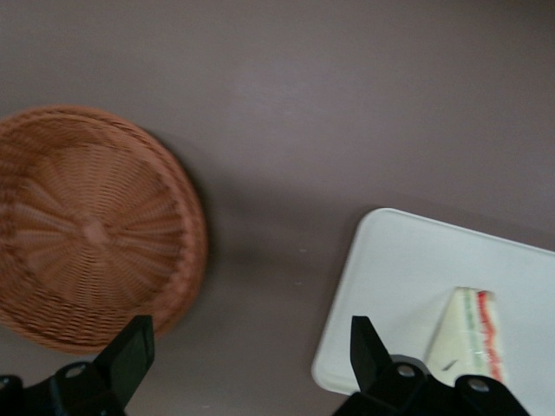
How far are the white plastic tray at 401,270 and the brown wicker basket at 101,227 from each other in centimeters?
38.4
